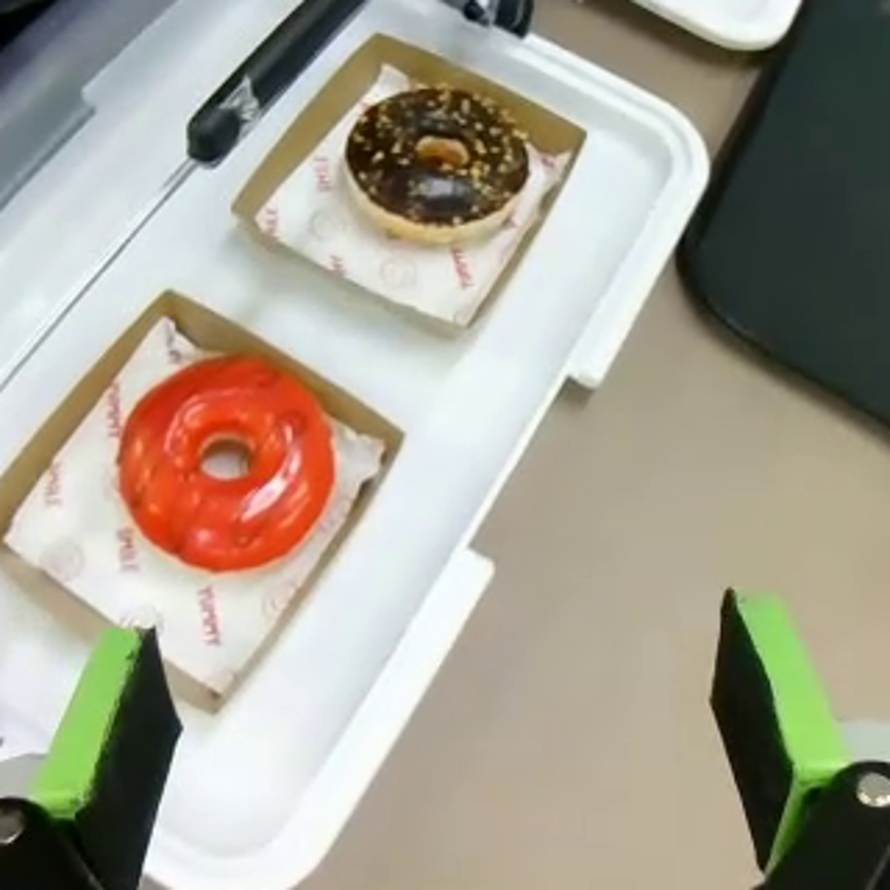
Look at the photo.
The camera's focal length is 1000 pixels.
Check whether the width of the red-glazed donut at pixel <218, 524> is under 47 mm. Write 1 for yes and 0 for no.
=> 0
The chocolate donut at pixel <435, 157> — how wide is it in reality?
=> 92 mm
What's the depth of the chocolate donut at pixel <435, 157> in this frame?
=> 505 mm
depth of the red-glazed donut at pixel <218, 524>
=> 398 mm
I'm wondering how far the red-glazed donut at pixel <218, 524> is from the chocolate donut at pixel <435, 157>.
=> 222 mm
